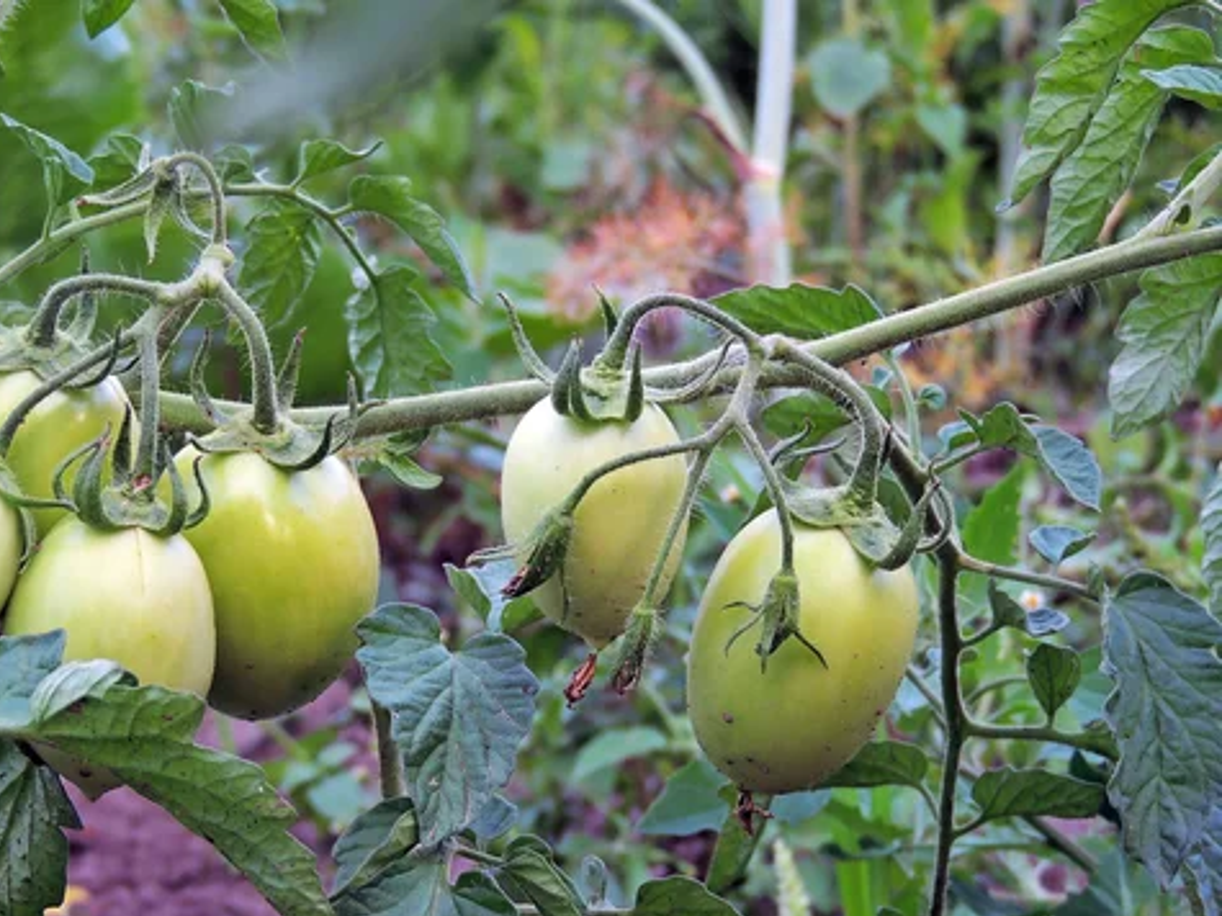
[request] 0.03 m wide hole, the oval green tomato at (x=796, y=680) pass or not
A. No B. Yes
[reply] A.
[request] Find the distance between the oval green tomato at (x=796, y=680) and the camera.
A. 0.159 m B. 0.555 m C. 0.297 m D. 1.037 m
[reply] B.
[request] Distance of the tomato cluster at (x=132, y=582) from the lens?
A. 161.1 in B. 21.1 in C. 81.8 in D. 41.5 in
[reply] B.
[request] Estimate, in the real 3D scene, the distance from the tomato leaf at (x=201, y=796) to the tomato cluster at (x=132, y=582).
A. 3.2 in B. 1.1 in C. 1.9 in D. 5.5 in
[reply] C.
